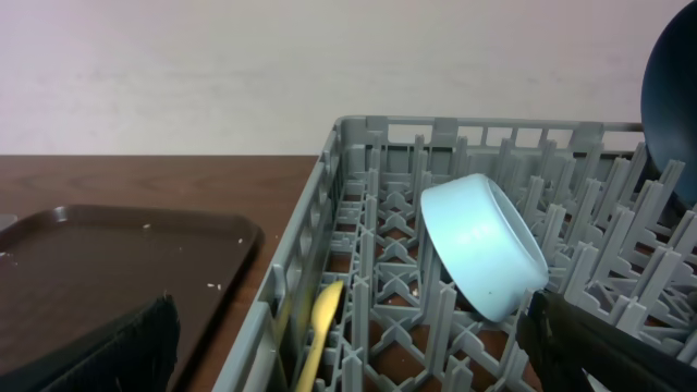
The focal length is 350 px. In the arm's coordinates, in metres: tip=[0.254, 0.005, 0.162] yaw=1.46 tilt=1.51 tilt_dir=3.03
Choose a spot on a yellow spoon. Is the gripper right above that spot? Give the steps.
Yellow spoon: pixel (321, 326)
Where the gripper would land: below the picture
Gap right in the picture ≈ -0.024 m
Gap up in the picture ≈ 0.125 m
Picture right, in the arm's axes = (cos(yaw), sin(yaw)) = (cos(1.46), sin(1.46)) = (0.111, 0.994)
Picture up, in the arm's axes = (-sin(yaw), cos(yaw)) = (-0.994, 0.111)
Move = gap right × picture right + gap up × picture up = -0.024 × (0.111, 0.994) + 0.125 × (-0.994, 0.111) = (-0.127, -0.010) m
Goal = tip + move = (0.254, 0.005) + (-0.127, -0.010) = (0.127, -0.005) m
Length of the move = √((-0.127)² + (-0.010)²) = 0.127 m
Lined up (within 0.02 m)? 0.127 ≥ 0.02, so no
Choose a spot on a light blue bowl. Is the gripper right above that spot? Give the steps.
Light blue bowl: pixel (486, 245)
Where the gripper would land: below the picture
Gap right in the picture ≈ 0.092 m
Gap up in the picture ≈ 0.127 m
Picture right, in the arm's axes = (cos(yaw), sin(yaw)) = (cos(1.46), sin(1.46)) = (0.111, 0.994)
Picture up, in the arm's axes = (-sin(yaw), cos(yaw)) = (-0.994, 0.111)
Move = gap right × picture right + gap up × picture up = 0.092 × (0.111, 0.994) + 0.127 × (-0.994, 0.111) = (-0.116, 0.106) m
Goal = tip + move = (0.254, 0.005) + (-0.116, 0.106) = (0.138, 0.111) m
Length of the move = √((-0.116)² + 0.106²) = 0.157 m
Lined up (within 0.02 m)? 0.157 ≥ 0.02, so no
